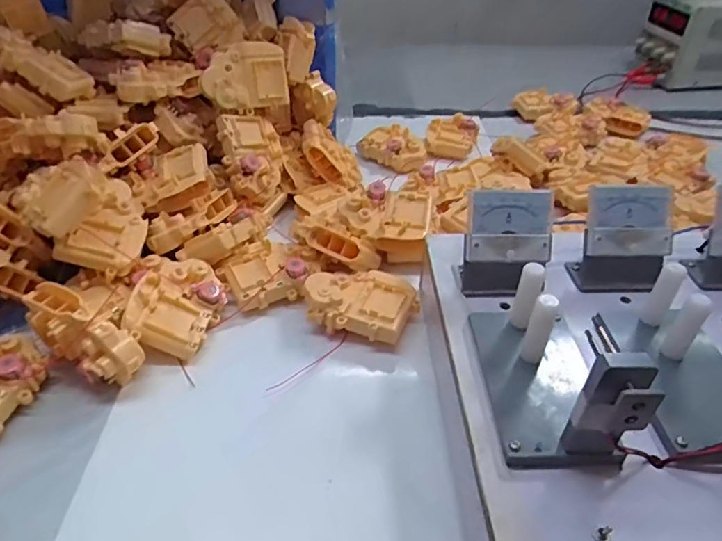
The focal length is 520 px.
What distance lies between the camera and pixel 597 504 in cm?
28.7

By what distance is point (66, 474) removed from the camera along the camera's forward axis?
1.210 feet

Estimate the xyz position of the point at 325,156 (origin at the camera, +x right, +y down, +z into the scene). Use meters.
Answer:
(-0.043, -0.135, 0.622)

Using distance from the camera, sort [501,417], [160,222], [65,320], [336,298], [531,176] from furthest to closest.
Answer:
[531,176]
[160,222]
[336,298]
[65,320]
[501,417]

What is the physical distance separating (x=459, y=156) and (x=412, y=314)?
358mm

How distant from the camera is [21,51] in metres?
0.498

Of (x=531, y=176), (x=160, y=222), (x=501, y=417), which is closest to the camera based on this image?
(x=501, y=417)

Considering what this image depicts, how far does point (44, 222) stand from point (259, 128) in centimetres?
25.4

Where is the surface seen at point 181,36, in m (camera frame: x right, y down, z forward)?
(-0.206, -0.269, 0.600)

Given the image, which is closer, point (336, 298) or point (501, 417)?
point (501, 417)

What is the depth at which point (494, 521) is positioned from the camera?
0.278 meters

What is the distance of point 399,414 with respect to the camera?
1.366 feet

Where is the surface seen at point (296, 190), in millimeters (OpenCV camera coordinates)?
(-77, -95, 625)

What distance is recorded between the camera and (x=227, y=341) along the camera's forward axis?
1.527ft

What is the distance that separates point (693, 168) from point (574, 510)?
2.026 ft

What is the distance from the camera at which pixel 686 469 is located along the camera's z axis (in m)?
0.305

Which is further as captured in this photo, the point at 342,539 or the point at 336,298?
the point at 336,298

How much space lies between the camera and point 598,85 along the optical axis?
3.706ft

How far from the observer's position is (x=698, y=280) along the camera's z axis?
0.443 m

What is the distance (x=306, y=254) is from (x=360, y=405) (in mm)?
167

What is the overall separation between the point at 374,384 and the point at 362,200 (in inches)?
7.84

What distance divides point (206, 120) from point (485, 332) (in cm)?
43.7

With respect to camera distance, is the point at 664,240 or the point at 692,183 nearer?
the point at 664,240
